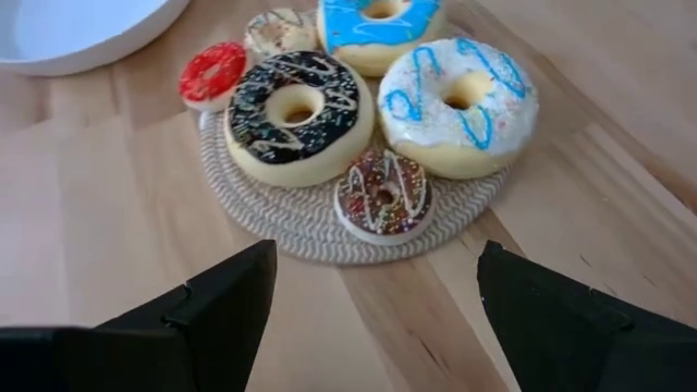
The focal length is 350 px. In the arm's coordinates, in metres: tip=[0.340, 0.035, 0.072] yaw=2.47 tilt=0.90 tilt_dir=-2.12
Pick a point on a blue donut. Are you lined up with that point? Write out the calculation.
Blue donut: pixel (376, 21)
Going straight down, the gripper lands at: (394, 311)
Offset right in the picture ≈ 0.001 m
Offset up in the picture ≈ 0.153 m
Picture right, in the arm's axes = (cos(yaw), sin(yaw)) = (cos(2.47), sin(2.47)) = (-0.783, 0.622)
Picture up, in the arm's axes = (-sin(yaw), cos(yaw)) = (-0.622, -0.783)
Move = offset right · picture right + offset up · picture up = 0.001 · (-0.783, 0.622) + 0.153 · (-0.622, -0.783) = (-0.096, -0.119) m
Goal = tip + move = (0.340, 0.035) + (-0.096, -0.119) = (0.244, -0.084) m
Length of the move = √((-0.096)² + (-0.119)²) = 0.153 m
Lined up (within 0.02 m)? 0.153 ≥ 0.02, so no
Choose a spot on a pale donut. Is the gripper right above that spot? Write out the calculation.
Pale donut: pixel (278, 32)
Going straight down, the gripper lands at: (394, 311)
Offset right in the picture ≈ -0.060 m
Offset up in the picture ≈ 0.162 m
Picture right, in the arm's axes = (cos(yaw), sin(yaw)) = (cos(2.47), sin(2.47)) = (-0.783, 0.622)
Picture up, in the arm's axes = (-sin(yaw), cos(yaw)) = (-0.622, -0.783)
Move = offset right · picture right + offset up · picture up = -0.060 · (-0.783, 0.622) + 0.162 · (-0.622, -0.783) = (-0.054, -0.164) m
Goal = tip + move = (0.340, 0.035) + (-0.054, -0.164) = (0.286, -0.129) m
Length of the move = √((-0.054)² + (-0.164)²) = 0.173 m
Lined up (within 0.02 m)? 0.173 ≥ 0.02, so no
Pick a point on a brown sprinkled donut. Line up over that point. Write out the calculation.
Brown sprinkled donut: pixel (381, 194)
Going straight down, the gripper lands at: (394, 311)
Offset right in the picture ≈ -0.002 m
Offset up in the picture ≈ 0.047 m
Picture right, in the arm's axes = (cos(yaw), sin(yaw)) = (cos(2.47), sin(2.47)) = (-0.783, 0.622)
Picture up, in the arm's axes = (-sin(yaw), cos(yaw)) = (-0.622, -0.783)
Move = offset right · picture right + offset up · picture up = -0.002 · (-0.783, 0.622) + 0.047 · (-0.622, -0.783) = (-0.028, -0.038) m
Goal = tip + move = (0.340, 0.035) + (-0.028, -0.038) = (0.312, -0.003) m
Length of the move = √((-0.028)² + (-0.038)²) = 0.047 m
Lined up before the move (within 0.02 m)? 0.047 ≥ 0.02, so no
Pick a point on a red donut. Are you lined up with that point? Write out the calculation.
Red donut: pixel (212, 70)
Going straight down, the gripper lands at: (394, 311)
Offset right in the picture ≈ -0.098 m
Offset up in the picture ≈ 0.134 m
Picture right, in the arm's axes = (cos(yaw), sin(yaw)) = (cos(2.47), sin(2.47)) = (-0.783, 0.622)
Picture up, in the arm's axes = (-sin(yaw), cos(yaw)) = (-0.622, -0.783)
Move = offset right · picture right + offset up · picture up = -0.098 · (-0.783, 0.622) + 0.134 · (-0.622, -0.783) = (-0.007, -0.166) m
Goal = tip + move = (0.340, 0.035) + (-0.007, -0.166) = (0.333, -0.131) m
Length of the move = √((-0.007)² + (-0.166)²) = 0.166 m
Lined up (within 0.02 m)? 0.166 ≥ 0.02, so no
